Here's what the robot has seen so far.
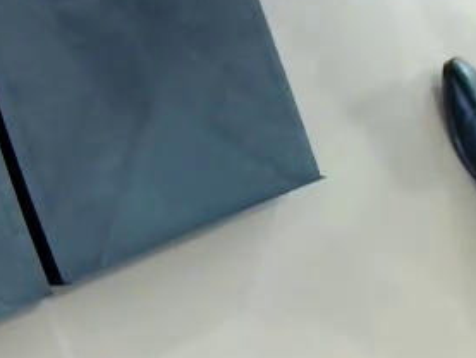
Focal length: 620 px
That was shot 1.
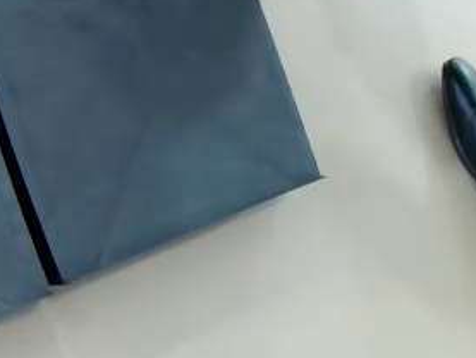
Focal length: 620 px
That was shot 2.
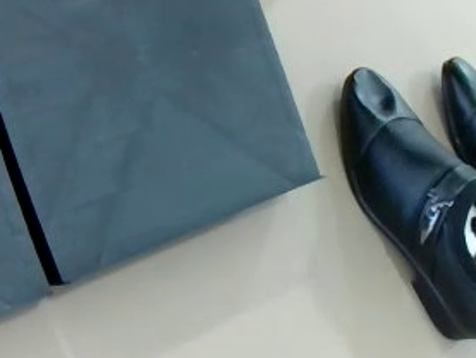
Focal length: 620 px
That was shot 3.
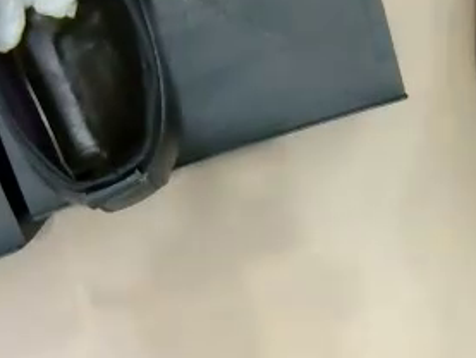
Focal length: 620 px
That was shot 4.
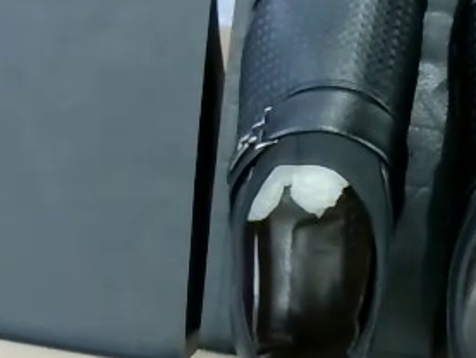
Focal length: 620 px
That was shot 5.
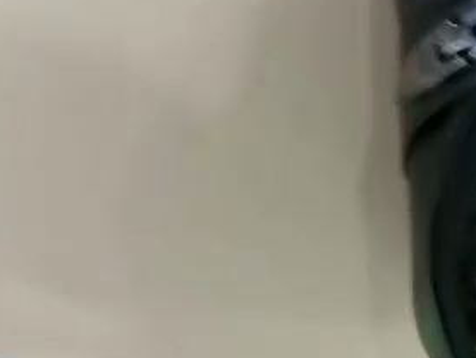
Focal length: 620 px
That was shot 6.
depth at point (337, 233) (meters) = 0.239
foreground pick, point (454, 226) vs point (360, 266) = point (454, 226)
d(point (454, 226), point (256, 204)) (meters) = 0.106
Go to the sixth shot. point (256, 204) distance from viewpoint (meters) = 0.238
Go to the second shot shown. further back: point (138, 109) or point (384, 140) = point (384, 140)
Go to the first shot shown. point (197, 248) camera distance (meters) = 0.481
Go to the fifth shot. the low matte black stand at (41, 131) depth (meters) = 0.362
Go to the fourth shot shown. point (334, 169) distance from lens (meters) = 0.388
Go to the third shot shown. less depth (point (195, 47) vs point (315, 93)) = point (195, 47)
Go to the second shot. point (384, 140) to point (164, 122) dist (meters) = 0.261
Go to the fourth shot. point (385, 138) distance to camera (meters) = 0.389
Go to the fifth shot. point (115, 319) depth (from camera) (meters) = 0.359
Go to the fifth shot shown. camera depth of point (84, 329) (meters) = 0.363
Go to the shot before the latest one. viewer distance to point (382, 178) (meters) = 0.249
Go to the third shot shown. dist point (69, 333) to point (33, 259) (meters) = 0.082
